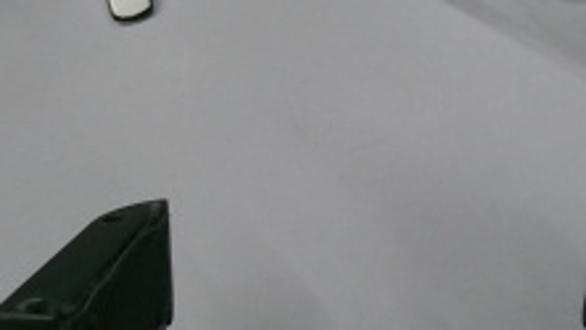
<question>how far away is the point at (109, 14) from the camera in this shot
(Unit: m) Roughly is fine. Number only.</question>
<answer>0.25</answer>
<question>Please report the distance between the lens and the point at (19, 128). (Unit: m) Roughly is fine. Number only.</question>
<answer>0.21</answer>
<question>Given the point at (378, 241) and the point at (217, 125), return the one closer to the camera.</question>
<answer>point at (378, 241)</answer>
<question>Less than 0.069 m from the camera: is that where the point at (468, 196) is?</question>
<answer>No</answer>
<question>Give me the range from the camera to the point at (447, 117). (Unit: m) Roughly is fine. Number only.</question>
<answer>0.17</answer>
